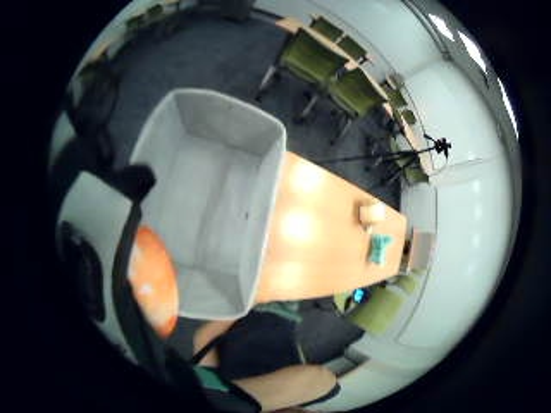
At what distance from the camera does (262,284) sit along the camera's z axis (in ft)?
1.100

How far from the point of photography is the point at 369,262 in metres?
0.513

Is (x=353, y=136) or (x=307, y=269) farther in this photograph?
(x=353, y=136)

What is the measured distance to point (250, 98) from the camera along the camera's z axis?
1127 mm

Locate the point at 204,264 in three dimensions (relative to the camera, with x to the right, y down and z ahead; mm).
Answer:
(-209, 181, 302)

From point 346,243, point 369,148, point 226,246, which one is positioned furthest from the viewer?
point 369,148

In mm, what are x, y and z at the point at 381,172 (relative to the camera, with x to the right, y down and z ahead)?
(1732, -439, 1829)

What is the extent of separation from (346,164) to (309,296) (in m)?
1.600

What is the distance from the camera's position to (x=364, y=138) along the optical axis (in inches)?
68.56

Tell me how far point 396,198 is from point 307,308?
249.0 centimetres

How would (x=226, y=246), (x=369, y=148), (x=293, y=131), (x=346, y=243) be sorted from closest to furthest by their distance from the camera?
1. (x=226, y=246)
2. (x=346, y=243)
3. (x=293, y=131)
4. (x=369, y=148)

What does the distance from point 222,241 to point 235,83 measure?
1.637 m

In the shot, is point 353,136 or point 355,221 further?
point 353,136

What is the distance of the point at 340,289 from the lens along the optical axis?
437 millimetres

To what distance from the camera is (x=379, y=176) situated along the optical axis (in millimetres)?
1802

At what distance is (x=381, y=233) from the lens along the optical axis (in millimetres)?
554

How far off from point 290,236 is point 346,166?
1.530 meters

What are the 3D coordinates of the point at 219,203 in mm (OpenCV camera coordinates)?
(-163, 14, 332)

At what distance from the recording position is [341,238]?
0.444 meters

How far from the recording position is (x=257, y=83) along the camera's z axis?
3.852 ft

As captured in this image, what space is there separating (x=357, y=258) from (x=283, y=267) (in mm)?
351

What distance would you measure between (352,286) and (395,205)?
240.0 centimetres
